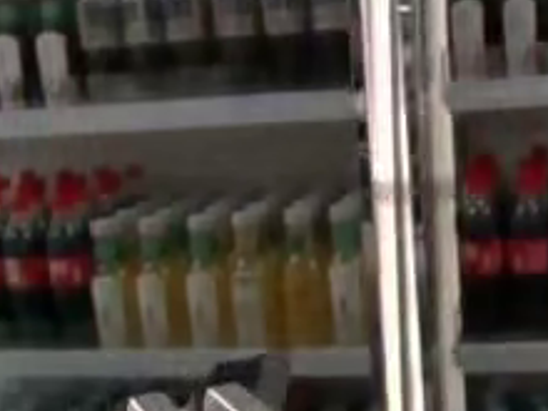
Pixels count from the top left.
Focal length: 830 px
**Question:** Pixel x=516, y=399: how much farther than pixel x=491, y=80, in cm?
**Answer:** approx. 18.2 centimetres

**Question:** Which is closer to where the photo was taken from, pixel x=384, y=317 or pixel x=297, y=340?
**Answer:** pixel x=384, y=317

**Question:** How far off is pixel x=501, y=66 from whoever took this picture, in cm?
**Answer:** approx. 110.3 centimetres

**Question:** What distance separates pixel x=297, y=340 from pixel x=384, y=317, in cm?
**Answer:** approx. 20.9 centimetres

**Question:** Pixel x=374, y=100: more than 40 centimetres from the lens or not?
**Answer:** yes

